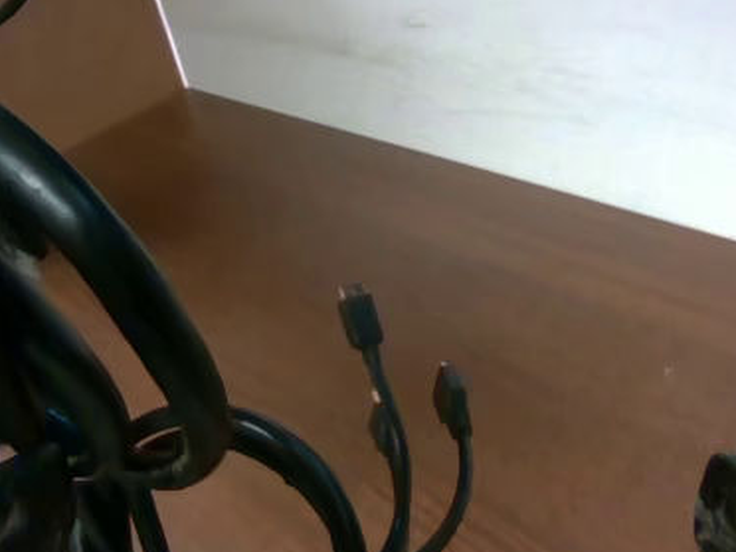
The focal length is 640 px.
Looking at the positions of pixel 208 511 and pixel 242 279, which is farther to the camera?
pixel 242 279

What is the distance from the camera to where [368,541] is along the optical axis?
0.453 m

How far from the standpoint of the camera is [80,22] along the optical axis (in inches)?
37.78

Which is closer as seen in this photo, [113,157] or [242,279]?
[242,279]

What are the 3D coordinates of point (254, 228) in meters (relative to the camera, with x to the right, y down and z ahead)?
(-0.135, -0.057, 0.769)

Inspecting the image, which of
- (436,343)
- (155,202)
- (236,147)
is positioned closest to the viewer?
(436,343)

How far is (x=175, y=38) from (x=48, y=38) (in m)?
0.203

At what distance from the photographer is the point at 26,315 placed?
10.0cm

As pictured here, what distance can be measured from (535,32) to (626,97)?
11.3cm

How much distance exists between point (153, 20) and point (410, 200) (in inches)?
23.33

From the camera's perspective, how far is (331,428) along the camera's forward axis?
53.2cm

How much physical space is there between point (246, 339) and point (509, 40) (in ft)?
1.338

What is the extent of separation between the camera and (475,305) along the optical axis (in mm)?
613

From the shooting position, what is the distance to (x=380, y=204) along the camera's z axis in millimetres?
766

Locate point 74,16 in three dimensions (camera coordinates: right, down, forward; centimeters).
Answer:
(-43.7, -38.6, 95.2)

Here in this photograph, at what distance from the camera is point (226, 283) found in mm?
697

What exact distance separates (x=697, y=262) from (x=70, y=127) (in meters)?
0.903

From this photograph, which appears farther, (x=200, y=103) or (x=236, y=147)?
(x=200, y=103)

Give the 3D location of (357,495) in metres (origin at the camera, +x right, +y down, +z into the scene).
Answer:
(-0.008, 0.162, 0.481)

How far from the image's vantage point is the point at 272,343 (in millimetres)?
617

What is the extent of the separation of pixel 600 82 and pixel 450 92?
0.622 feet

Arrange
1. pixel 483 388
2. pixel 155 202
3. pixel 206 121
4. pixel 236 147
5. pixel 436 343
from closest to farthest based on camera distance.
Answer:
pixel 483 388, pixel 436 343, pixel 155 202, pixel 236 147, pixel 206 121

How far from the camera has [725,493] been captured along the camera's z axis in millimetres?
87
